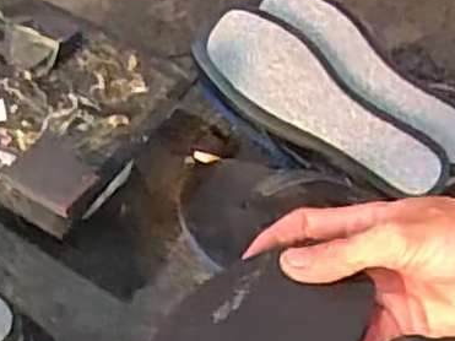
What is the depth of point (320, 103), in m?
0.664
